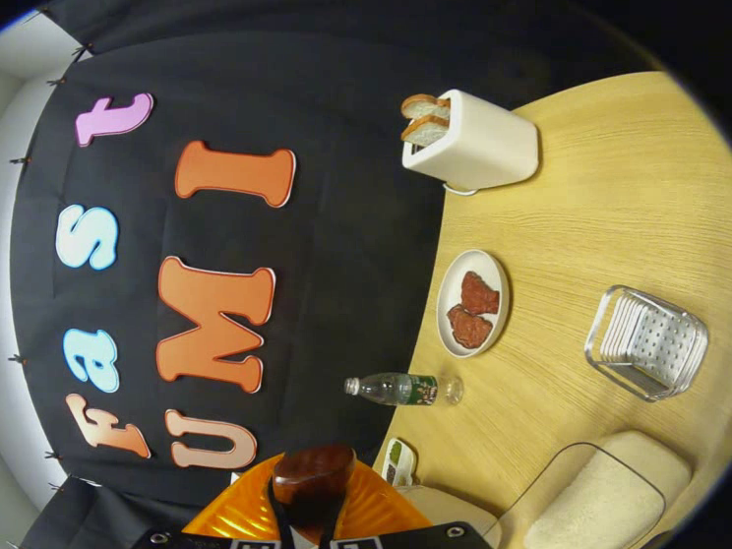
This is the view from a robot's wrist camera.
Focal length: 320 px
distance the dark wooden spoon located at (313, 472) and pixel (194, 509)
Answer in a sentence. It comes to 49.5 inches.
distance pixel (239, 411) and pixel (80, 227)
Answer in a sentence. It comes to 29.6 inches.
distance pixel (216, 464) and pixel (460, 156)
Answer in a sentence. It comes to 44.1 inches.
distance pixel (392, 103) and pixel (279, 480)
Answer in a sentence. It comes to 34.8 inches.
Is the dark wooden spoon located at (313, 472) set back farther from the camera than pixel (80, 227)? no
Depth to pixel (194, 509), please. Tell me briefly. 28.6 inches, roughly.
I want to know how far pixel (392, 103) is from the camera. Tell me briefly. Depth: 28.7 inches.
